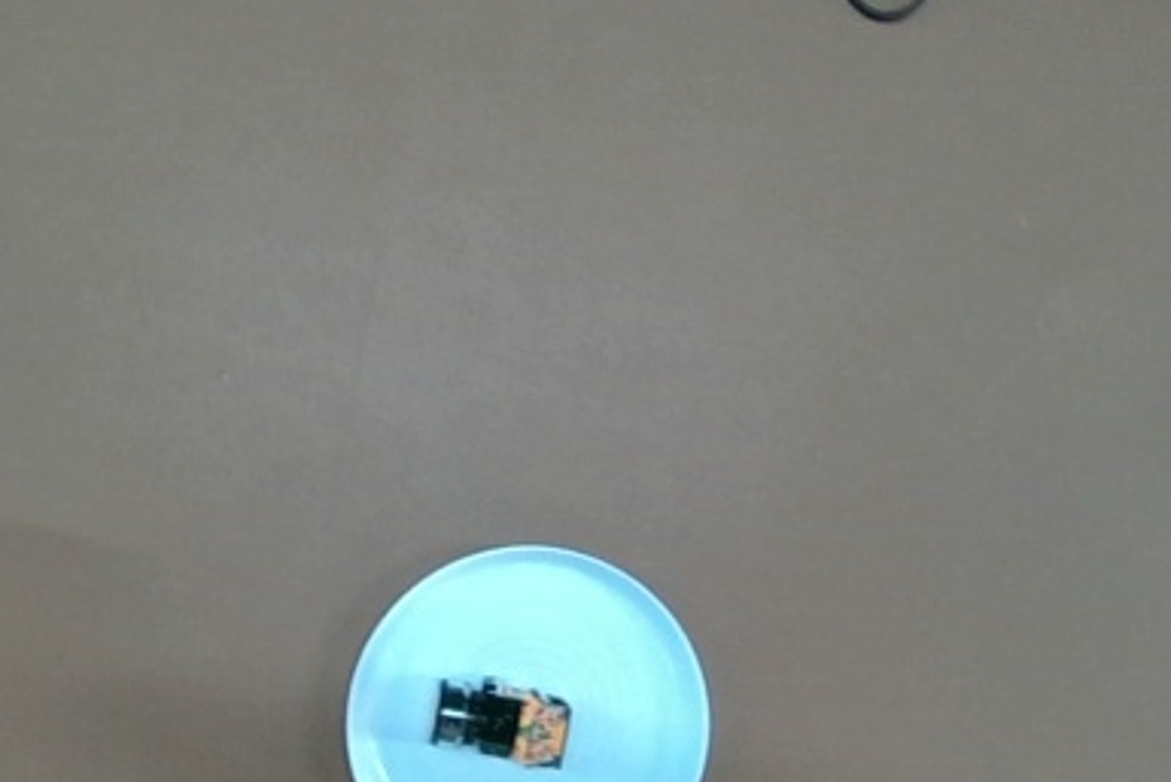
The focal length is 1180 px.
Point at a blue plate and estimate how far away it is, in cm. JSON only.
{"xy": [545, 619], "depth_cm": 61.3}
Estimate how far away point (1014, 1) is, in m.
0.617
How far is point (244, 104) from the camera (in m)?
0.606
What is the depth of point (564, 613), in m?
0.612
